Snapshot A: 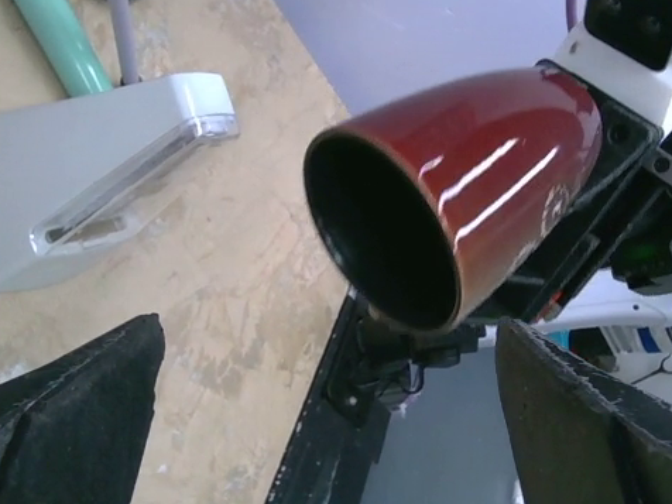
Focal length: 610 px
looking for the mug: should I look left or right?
right
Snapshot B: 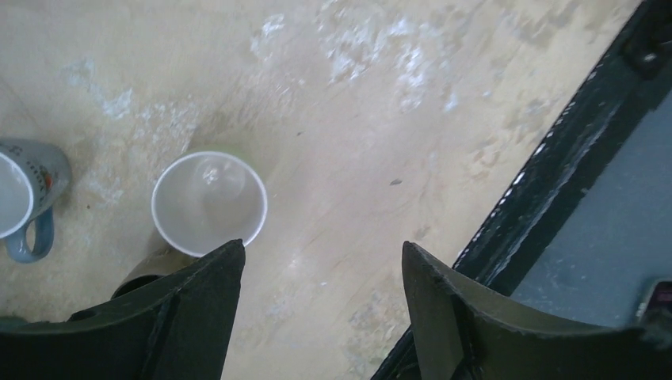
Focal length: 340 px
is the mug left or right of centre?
left
